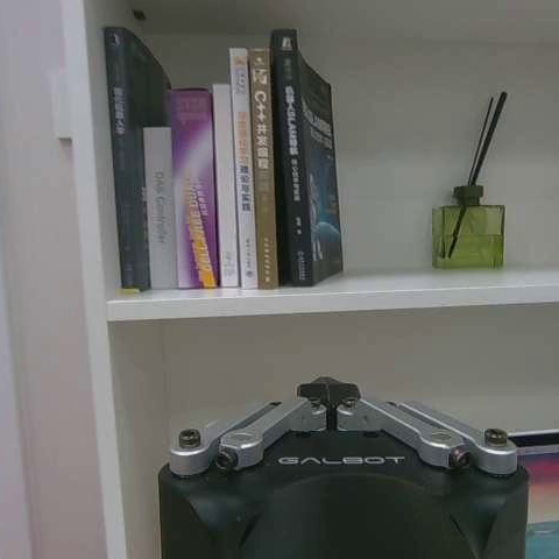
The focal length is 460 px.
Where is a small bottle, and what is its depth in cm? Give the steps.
Pixel: (468, 230)
Opposite edges: (432, 226), (503, 226)
Apparent size = 503 − 432 = 71 px
True size ≈ 9.9 cm
Distance = focal length × true size / apparent size = 460 × 9.9 / 71 = 64.1 cm
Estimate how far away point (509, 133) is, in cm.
67.5
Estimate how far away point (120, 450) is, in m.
0.43
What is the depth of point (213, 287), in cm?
48.3
